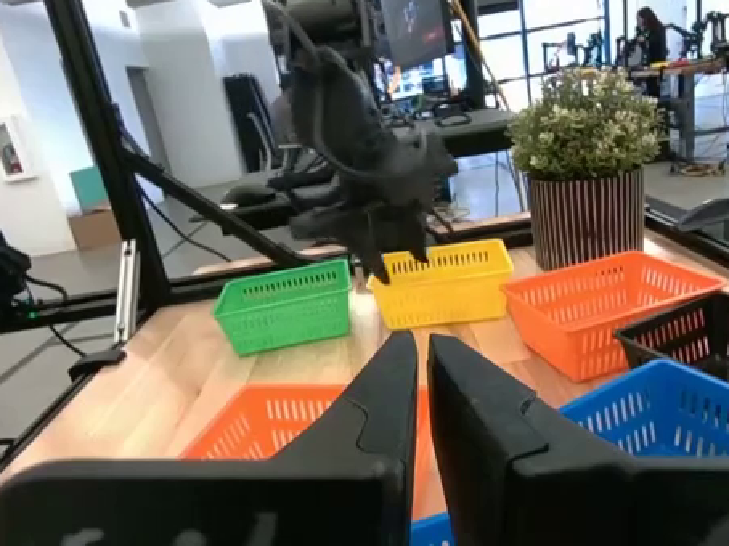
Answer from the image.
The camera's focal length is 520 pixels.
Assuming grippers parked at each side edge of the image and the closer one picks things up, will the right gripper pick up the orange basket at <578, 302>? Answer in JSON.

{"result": "yes"}

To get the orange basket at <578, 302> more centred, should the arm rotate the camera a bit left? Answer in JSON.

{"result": "no"}

